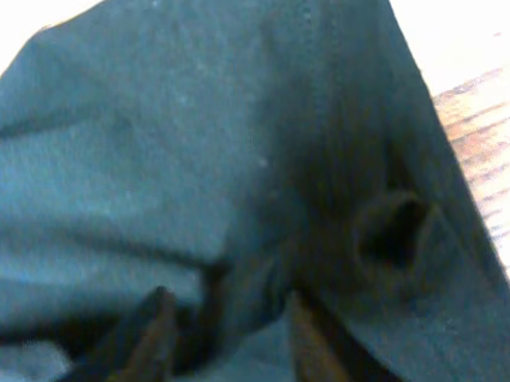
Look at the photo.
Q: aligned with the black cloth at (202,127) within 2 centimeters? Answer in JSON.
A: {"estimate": false}
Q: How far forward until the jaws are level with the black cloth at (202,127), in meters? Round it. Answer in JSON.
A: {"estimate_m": 0.04}
